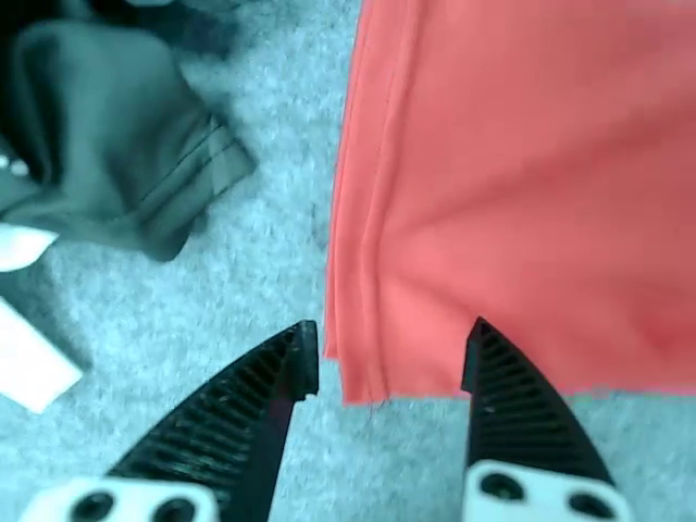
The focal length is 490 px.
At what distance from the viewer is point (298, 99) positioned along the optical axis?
174mm

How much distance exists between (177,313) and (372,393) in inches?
3.30

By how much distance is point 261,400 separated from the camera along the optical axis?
0.098 meters

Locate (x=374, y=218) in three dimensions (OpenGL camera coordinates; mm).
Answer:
(14, 14, -181)

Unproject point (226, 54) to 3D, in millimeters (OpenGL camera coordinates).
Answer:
(-37, 69, -170)

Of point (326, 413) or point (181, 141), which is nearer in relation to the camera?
point (181, 141)

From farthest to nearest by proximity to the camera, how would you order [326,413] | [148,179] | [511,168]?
[326,413] > [511,168] > [148,179]

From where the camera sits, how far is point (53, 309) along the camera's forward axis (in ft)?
0.637

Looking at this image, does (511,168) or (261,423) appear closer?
(261,423)

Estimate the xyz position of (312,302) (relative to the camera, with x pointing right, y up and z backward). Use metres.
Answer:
(-0.009, -0.019, -0.195)

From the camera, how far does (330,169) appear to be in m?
0.181

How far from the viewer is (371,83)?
0.171 metres

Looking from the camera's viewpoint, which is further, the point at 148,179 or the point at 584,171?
the point at 584,171

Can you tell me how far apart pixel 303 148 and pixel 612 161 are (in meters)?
0.113

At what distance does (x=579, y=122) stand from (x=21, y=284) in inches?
8.52

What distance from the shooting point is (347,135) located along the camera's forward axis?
0.176 meters

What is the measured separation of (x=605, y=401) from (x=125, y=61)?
220 mm

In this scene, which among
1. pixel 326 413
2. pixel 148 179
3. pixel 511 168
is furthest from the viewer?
pixel 326 413

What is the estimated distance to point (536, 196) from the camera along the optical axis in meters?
0.183

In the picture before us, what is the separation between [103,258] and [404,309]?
11.6 centimetres

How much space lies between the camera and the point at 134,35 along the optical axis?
0.139 m

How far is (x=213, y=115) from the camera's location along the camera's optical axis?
175 mm

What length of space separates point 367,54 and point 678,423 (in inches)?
8.03
